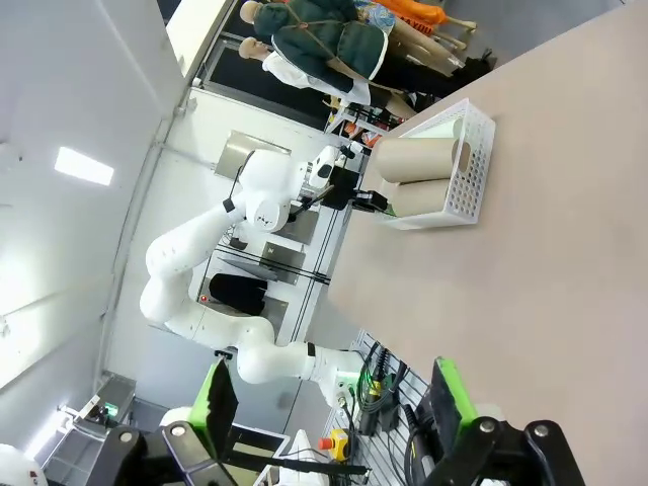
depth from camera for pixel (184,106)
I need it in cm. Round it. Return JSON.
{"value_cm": 380}

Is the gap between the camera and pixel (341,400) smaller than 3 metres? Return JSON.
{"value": true}

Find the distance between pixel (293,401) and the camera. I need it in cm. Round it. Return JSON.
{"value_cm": 413}

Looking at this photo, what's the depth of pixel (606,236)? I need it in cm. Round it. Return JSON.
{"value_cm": 31}

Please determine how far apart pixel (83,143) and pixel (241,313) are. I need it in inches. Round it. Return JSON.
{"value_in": 99}

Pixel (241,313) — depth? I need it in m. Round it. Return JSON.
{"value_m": 4.04}

